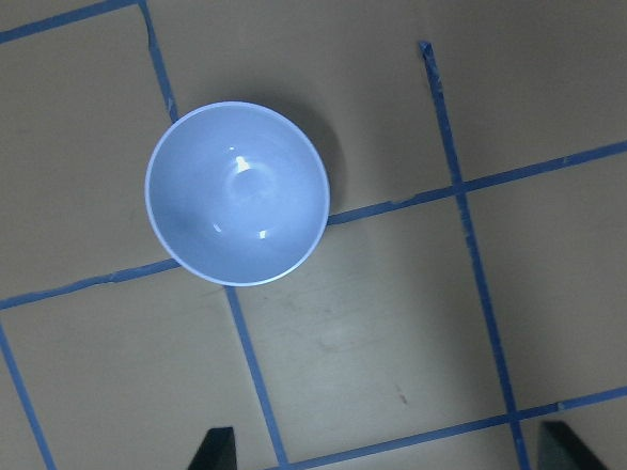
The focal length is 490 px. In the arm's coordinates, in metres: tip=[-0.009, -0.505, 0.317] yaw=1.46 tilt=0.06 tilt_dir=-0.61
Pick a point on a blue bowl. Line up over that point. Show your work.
Blue bowl: at (238, 189)
Spot straight below the gripper: (366, 266)
Offset right in the picture ≈ -0.119 m
Offset up in the picture ≈ 0.075 m
Picture right, in the arm's axes = (cos(yaw), sin(yaw)) = (cos(1.46), sin(1.46)) = (0.111, 0.994)
Picture up, in the arm's axes = (-sin(yaw), cos(yaw)) = (-0.994, 0.111)
Move = offset right × picture right + offset up × picture up = -0.119 × (0.111, 0.994) + 0.075 × (-0.994, 0.111) = (-0.088, -0.110) m
Target = tip + move = (-0.009, -0.505) + (-0.088, -0.110) = (-0.097, -0.615) m
Length of the move = √((-0.088)² + (-0.110)²) = 0.141 m
Already lined up (within 0.02 m)? 0.141 ≥ 0.02, so no
